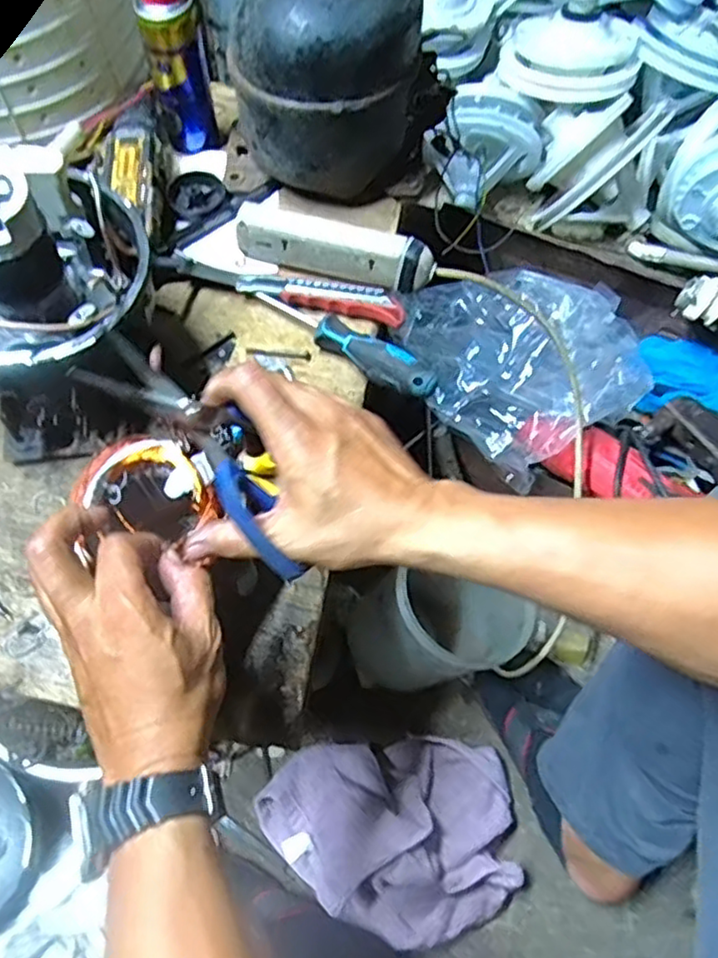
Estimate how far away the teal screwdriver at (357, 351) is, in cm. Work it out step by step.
Edges: (256, 297), (434, 387)
Real span across the line of sight ≈ 16.9 cm
Span in the image = √((434 − 256)² + (387 − 297)²) = 199 px
Focal length ≈ 660 px
Distance = focal length × real span / span in the image = 660 × 16.9 / 199 = 56.1 cm
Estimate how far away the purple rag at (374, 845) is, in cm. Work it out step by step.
Edges: (256, 818), (515, 818)
Real span across the line of sight ≈ 25.9 cm
Span in the image = 515 − 256 = 259 px
Distance = focal length × real span / span in the image = 660 × 25.9 / 259 = 66.0 cm
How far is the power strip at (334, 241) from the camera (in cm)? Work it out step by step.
Edges: (237, 225), (432, 274)
Real span across the line of sight ≈ 17.8 cm
Span in the image = √((432 − 237)² + (274 − 225)²) = 201 px
Distance = focal length × real span / span in the image = 660 × 17.8 / 201 = 58.4 cm
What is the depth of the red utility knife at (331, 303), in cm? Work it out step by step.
Edges: (238, 278), (405, 313)
Real span across the line of sight ≈ 15.3 cm
Span in the image = √((405 − 238)² + (313 − 278)²) = 171 px
Distance = focal length × real span / span in the image = 660 × 15.3 / 171 = 59.1 cm
